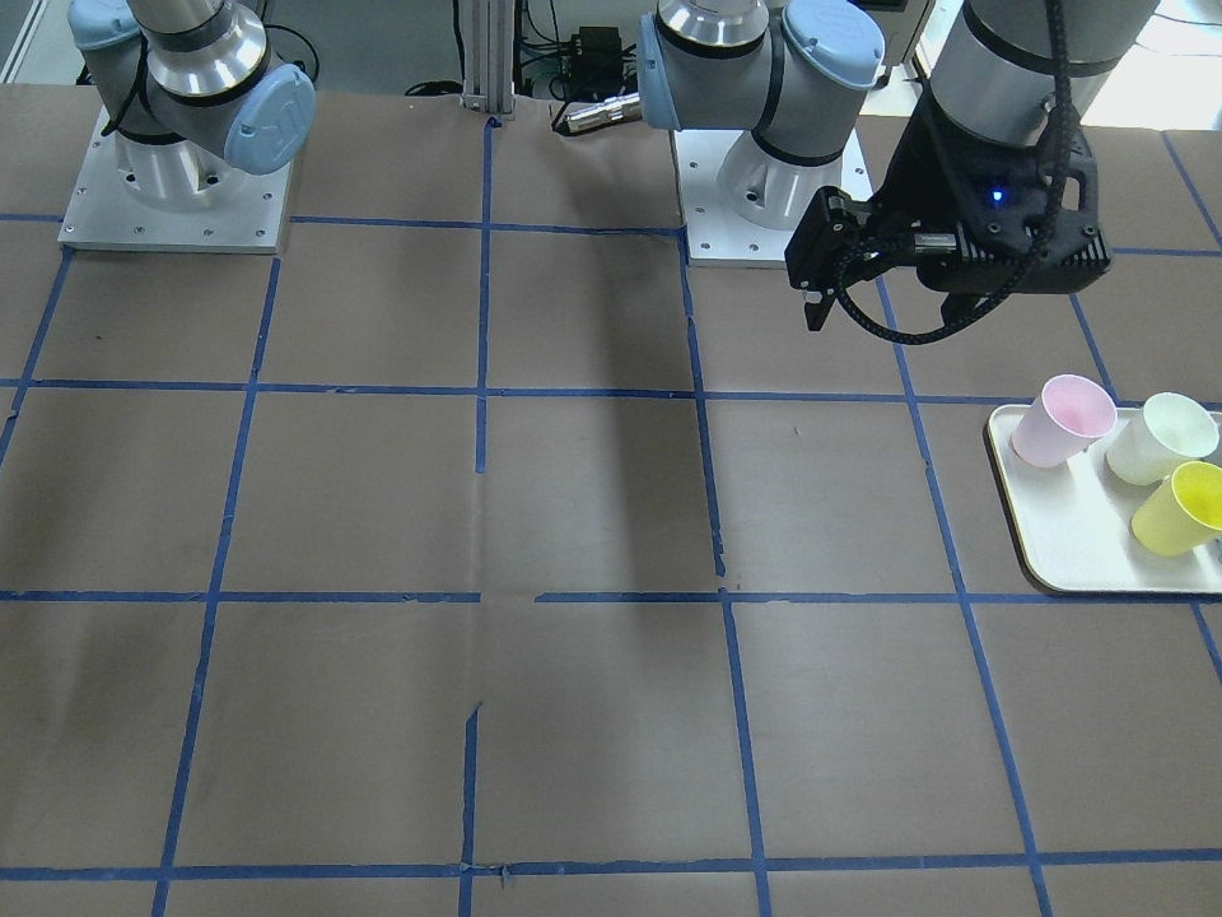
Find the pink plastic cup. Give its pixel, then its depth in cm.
(1069, 412), 93.9 cm
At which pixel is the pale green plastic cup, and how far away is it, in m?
(1170, 429), 0.926 m
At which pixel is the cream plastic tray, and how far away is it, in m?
(1071, 521), 0.922 m
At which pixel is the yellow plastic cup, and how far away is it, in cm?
(1202, 502), 88.6 cm
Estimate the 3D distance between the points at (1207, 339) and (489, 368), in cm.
85.0
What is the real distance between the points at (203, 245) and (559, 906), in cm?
81.2
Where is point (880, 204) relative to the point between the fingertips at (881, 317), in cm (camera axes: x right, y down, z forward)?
-3.3, -4.9, -8.7
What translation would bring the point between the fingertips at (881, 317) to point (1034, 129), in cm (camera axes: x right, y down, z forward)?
0.6, -5.8, -17.3
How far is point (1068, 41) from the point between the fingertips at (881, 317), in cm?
22.5
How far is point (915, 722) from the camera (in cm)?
81.0
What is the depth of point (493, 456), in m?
0.93
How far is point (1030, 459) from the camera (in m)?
0.94
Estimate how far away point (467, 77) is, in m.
1.16
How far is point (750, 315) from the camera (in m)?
1.04
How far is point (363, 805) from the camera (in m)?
0.75
